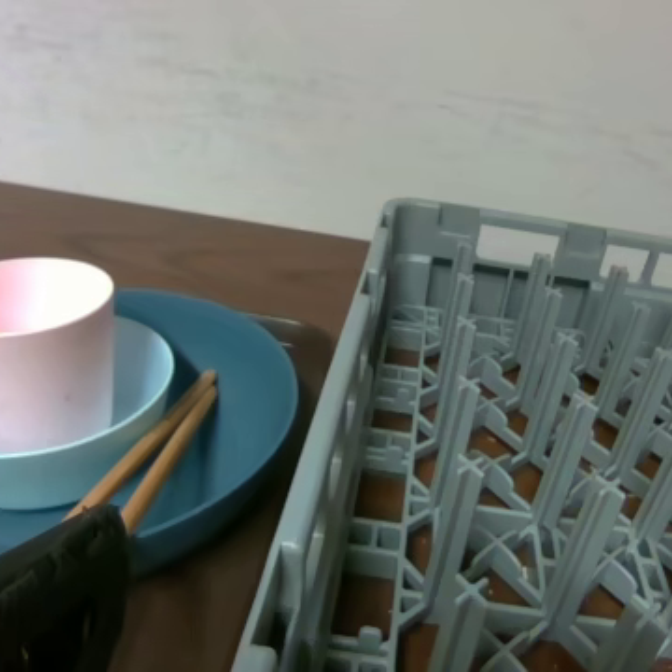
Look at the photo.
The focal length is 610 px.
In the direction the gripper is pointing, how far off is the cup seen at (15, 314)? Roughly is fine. 8 in
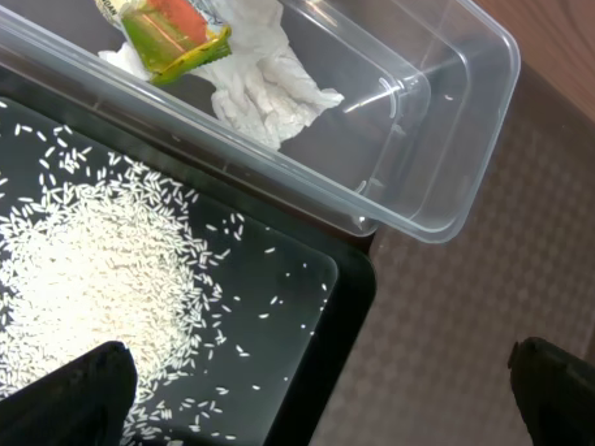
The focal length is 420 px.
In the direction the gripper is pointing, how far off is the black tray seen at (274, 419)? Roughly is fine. 5 in
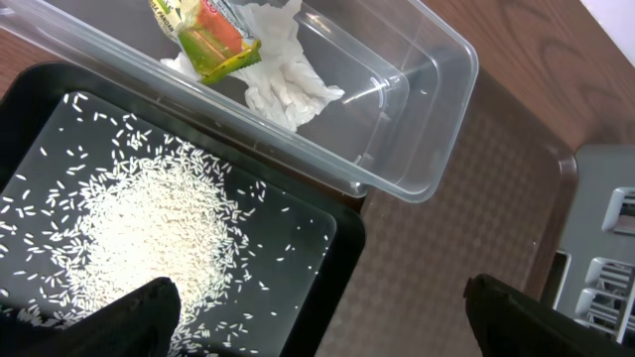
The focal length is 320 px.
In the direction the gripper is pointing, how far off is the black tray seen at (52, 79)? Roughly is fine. 6 in
